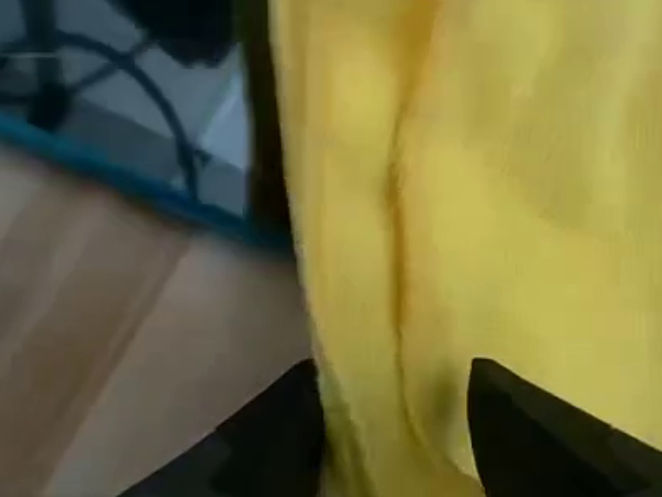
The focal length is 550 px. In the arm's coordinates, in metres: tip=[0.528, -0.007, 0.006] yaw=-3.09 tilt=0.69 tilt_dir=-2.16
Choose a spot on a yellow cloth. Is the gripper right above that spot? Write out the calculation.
Yellow cloth: pixel (549, 137)
Spot straight below the gripper: (400, 386)
Offset right in the image ≈ 0.033 m
Offset up in the image ≈ 0.055 m
Image right, in the arm's axes = (cos(yaw), sin(yaw)) = (cos(-3.09), sin(-3.09)) = (-0.999, -0.052)
Image up, in the arm's axes = (-sin(yaw), cos(yaw)) = (0.052, -0.999)
Move = offset right * image right + offset up * image up = 0.033 * (-0.999, -0.052) + 0.055 * (0.052, -0.999) = (-0.030, -0.057) m
Target = tip + move = (0.528, -0.007) + (-0.030, -0.057) = (0.498, -0.064) m
Distance to move = sqrt((-0.030)^2 + (-0.057)^2) = 0.064 m
Lined up (within 0.02 m)? 0.064 >= 0.02, so no
